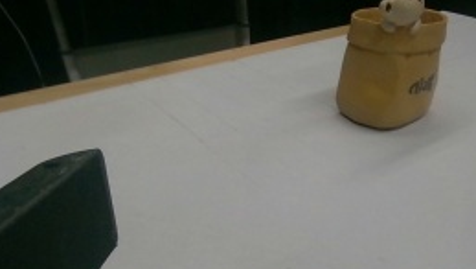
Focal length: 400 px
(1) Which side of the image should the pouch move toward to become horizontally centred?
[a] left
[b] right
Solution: a
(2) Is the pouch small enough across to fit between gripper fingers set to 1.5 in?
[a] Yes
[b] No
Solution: b
